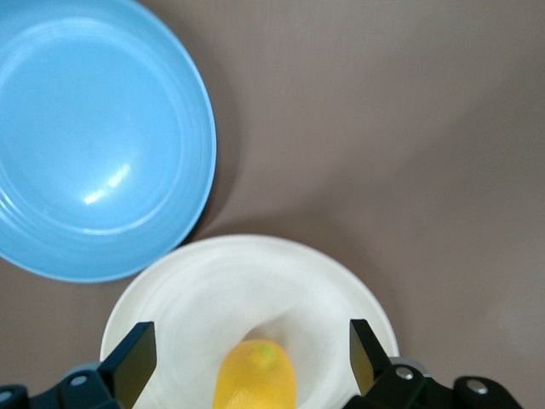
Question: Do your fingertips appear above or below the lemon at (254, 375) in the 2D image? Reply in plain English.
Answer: The fingertips appear above the lemon at (254, 375) in the 2D image.

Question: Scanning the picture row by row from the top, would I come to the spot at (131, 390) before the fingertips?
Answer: No.

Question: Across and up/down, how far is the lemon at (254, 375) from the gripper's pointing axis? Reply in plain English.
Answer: The sideways and vertical offset from the gripper's axis to the lemon at (254, 375) is 0.1 in to the left and 2.2 in down.

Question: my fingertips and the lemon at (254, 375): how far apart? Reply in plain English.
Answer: The gap from the gripper tips to the lemon at (254, 375) is around 2.8 in.

